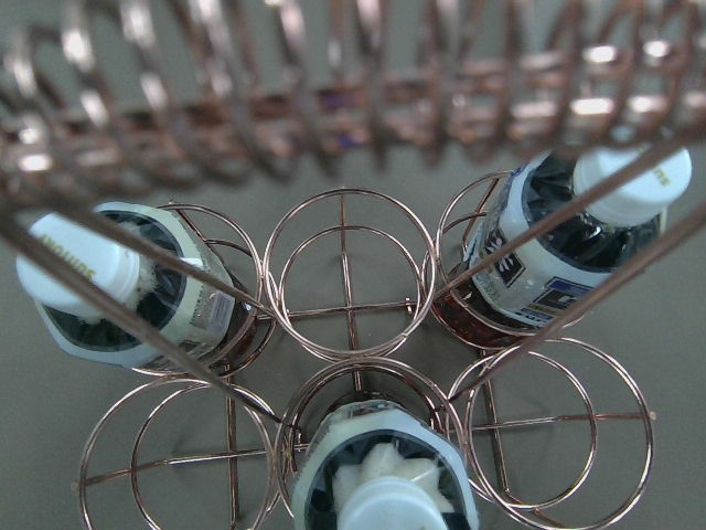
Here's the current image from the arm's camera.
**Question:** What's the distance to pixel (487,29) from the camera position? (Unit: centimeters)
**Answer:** Around 42.1 cm.

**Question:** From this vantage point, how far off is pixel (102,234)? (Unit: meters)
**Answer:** Around 0.086 m.

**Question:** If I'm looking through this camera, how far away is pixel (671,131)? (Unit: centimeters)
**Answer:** Around 6.9 cm.

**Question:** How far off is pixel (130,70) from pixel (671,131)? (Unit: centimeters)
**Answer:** Around 43.8 cm.

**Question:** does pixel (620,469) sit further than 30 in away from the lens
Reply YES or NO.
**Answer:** NO.

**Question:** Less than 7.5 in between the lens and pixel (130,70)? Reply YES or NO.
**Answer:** NO.

